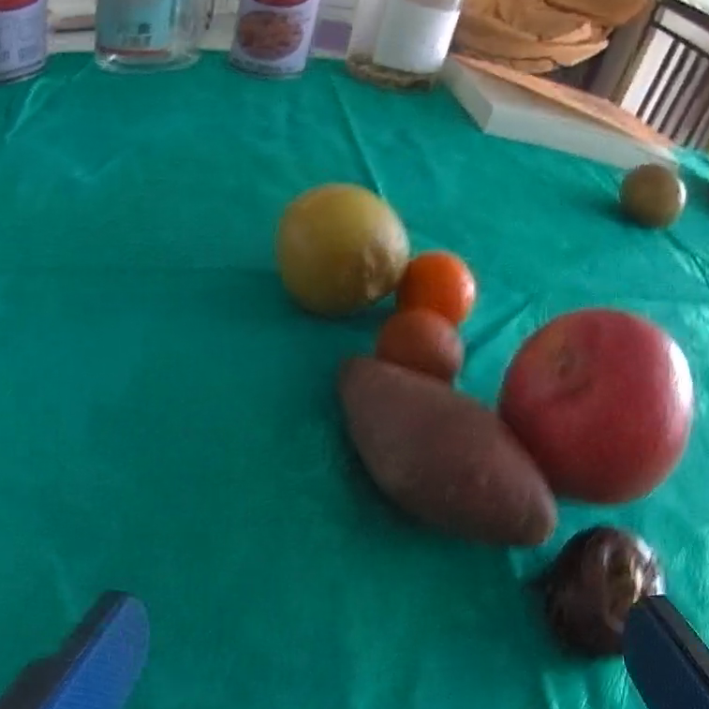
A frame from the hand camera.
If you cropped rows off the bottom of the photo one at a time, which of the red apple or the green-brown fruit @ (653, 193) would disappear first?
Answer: The red apple.
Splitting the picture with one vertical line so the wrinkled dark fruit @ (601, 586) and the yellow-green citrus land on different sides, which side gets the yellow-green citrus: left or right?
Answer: Left.
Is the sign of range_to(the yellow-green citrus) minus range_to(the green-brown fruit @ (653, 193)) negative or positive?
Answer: Negative.
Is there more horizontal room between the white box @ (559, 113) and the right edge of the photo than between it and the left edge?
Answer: No.
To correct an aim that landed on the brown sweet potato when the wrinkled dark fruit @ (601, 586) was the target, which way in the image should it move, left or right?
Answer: Right.
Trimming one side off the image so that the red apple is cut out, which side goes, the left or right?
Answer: Right.
